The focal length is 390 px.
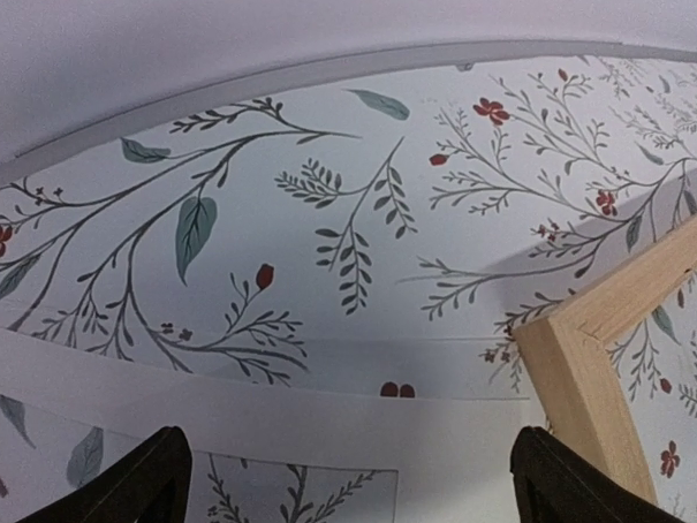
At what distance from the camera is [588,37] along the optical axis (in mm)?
230

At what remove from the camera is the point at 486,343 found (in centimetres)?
13.4

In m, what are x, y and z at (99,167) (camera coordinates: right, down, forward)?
(-0.105, -0.039, 0.139)

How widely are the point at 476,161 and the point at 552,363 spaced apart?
0.300 feet

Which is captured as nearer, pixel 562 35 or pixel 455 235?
pixel 455 235

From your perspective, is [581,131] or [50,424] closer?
[50,424]

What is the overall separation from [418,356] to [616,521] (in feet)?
0.283

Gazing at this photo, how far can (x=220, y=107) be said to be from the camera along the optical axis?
0.514 ft

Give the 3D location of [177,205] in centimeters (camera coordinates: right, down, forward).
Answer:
(-6.4, -2.1, 13.8)

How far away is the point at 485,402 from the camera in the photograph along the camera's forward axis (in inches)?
4.98

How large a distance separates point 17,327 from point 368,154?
15.7 centimetres

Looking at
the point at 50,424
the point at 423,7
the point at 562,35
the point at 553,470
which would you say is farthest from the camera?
the point at 562,35

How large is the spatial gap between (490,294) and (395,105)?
93 mm

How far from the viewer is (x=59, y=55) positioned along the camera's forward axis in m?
0.116

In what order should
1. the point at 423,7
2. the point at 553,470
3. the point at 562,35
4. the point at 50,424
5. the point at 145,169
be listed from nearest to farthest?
1. the point at 553,470
2. the point at 50,424
3. the point at 145,169
4. the point at 423,7
5. the point at 562,35

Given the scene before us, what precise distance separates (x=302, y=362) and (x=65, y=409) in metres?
0.088

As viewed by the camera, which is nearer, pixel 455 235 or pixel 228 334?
pixel 228 334

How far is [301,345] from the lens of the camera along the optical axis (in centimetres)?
12.6

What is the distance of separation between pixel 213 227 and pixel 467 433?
0.379 ft

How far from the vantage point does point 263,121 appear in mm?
156

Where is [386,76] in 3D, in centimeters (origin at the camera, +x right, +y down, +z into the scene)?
(1.8, -8.9, 17.5)

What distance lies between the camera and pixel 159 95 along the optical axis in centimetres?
15.6

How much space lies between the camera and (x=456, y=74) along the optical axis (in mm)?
184
